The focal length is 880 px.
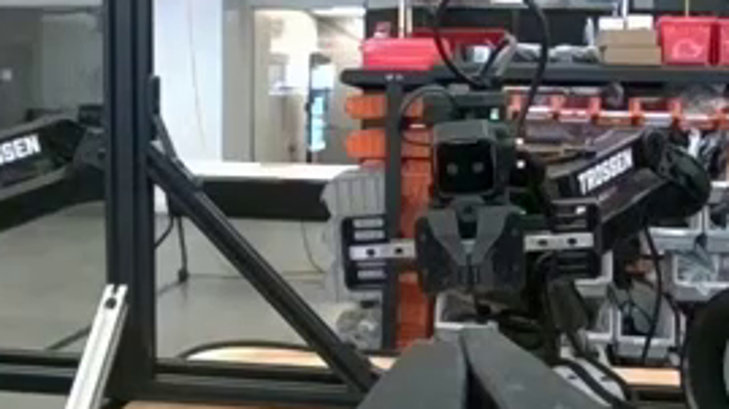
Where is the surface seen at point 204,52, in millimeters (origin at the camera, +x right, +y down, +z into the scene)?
(-875, -828, 4822)

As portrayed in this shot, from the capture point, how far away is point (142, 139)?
78.4 cm

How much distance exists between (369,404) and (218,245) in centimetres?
72.5

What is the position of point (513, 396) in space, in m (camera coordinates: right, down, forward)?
(0.014, 0.018, 0.083)

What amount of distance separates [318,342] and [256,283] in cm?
7.7

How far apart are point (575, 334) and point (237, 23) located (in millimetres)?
4387

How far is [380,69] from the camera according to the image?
273.3 centimetres

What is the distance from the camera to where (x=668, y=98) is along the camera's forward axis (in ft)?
7.562

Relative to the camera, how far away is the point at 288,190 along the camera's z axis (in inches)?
146.81

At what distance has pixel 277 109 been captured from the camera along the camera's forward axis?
489.9 centimetres

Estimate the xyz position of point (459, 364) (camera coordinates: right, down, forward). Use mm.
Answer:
(10, 17, 92)

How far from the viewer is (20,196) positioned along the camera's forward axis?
829mm

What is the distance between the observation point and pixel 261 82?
4.917 metres

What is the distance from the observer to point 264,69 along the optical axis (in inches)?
193.35

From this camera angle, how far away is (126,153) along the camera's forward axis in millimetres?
780
